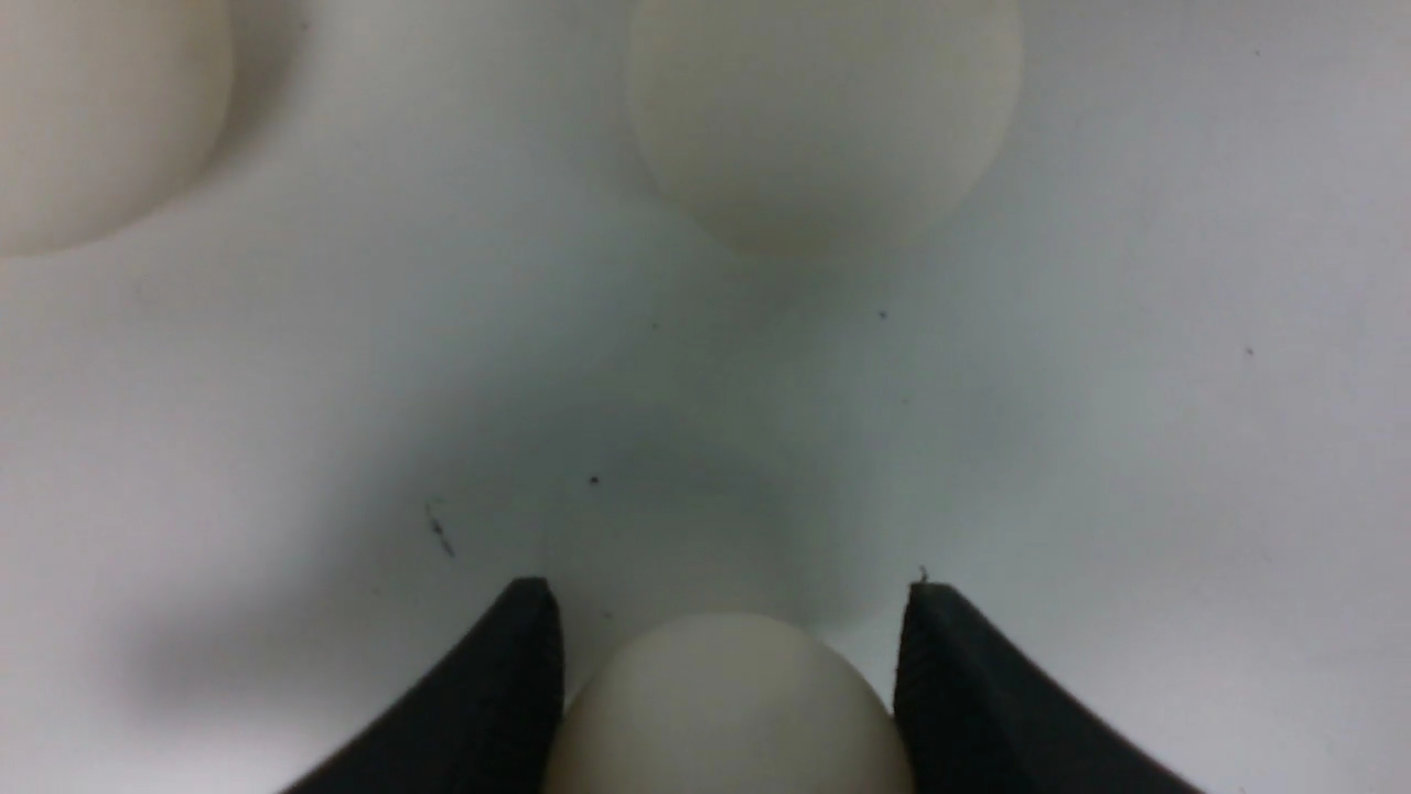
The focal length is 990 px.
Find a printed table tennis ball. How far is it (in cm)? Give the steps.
Position in the image: (728, 709)
Edges: (573, 704), (881, 704)
Apparent size = 881 - 573 = 308 px
Physical size ≈ 3.2 cm
Distance = focal length · physical size / apparent size = 990 · 3.2 / 308 = 10.3 cm
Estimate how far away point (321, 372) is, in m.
0.115
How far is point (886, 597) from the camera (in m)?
0.134
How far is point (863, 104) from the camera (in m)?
0.128
